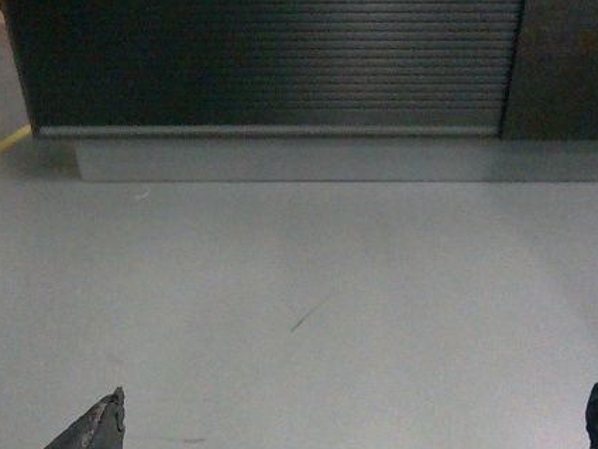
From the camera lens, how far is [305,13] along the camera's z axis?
5.171 ft

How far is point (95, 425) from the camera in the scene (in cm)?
8.6

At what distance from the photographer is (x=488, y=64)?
5.229 ft

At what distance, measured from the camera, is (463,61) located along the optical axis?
159.8 cm

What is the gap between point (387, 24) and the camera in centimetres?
157.5

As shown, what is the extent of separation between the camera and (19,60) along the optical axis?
1696mm
